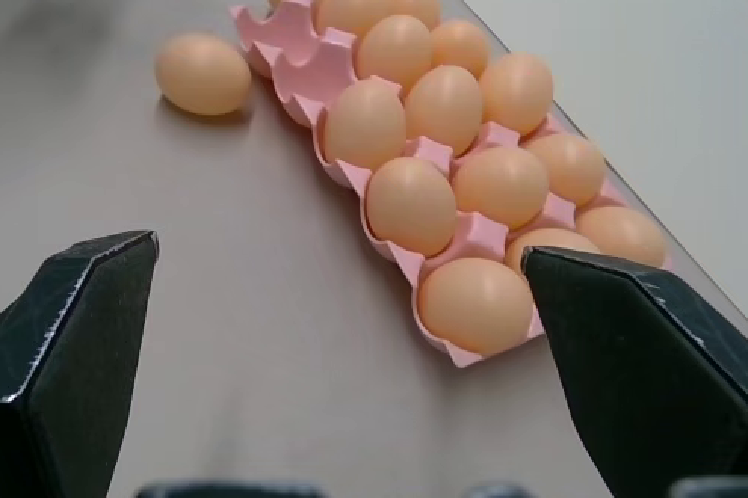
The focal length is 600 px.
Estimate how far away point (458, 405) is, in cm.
24.3
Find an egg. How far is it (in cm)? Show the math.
Position in the image: (408, 201)
Endpoints: (368, 188), (455, 218)
Size in the image = √((455 − 368)² + (218 − 188)²) = 92 px
True size ≈ 3.9 cm
Distance from the camera = focal length × true size ÷ size in the image = 600 × 3.9 ÷ 92 = 25.4 cm
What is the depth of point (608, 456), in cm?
7.8
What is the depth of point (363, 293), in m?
0.27
